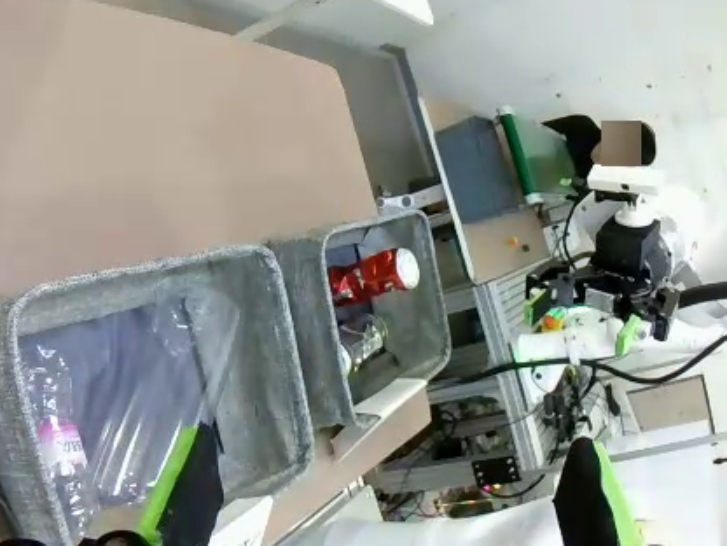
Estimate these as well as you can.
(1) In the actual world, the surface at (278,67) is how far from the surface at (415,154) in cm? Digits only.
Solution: 259
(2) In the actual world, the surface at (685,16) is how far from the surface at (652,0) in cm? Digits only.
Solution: 18
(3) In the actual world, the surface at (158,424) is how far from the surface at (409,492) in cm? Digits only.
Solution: 179
